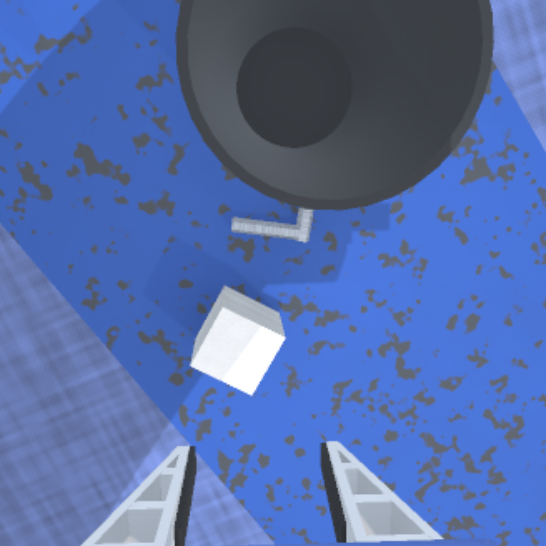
what depth is the hex key at (277, 228) at
Use inches.
9 inches
What is the depth value of the block at (238, 340)? Use inches.
8 inches
Point (428, 153) and the cup at (335, 40): which is further from the camera?
The cup at (335, 40)
Distance of point (363, 397) relative to the hex key at (277, 228)? Use inches.
4 inches
